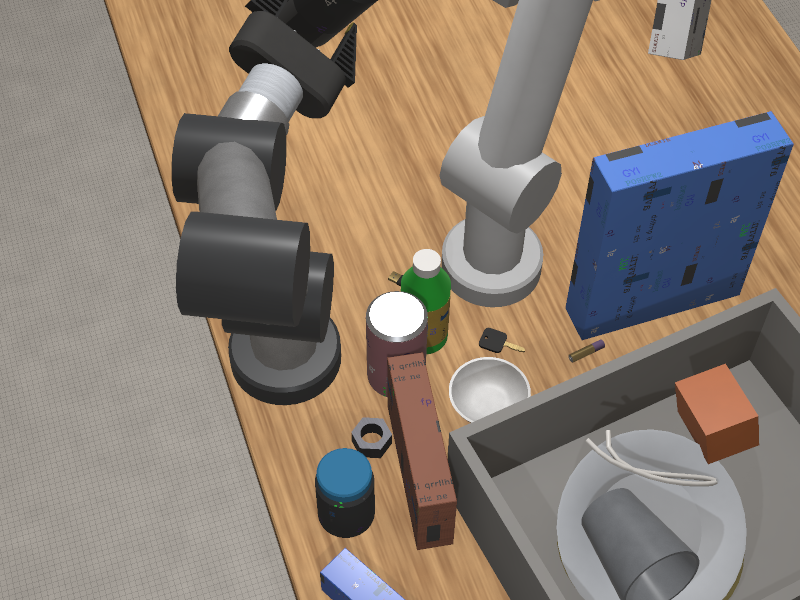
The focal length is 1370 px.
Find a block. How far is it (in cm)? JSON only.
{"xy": [717, 413], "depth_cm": 136.4}
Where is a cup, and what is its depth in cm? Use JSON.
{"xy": [637, 548], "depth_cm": 127.6}
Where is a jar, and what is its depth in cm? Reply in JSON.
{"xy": [345, 493], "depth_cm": 135.8}
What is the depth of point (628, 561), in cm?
127.4
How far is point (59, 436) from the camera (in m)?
2.285
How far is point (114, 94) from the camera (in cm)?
274.0
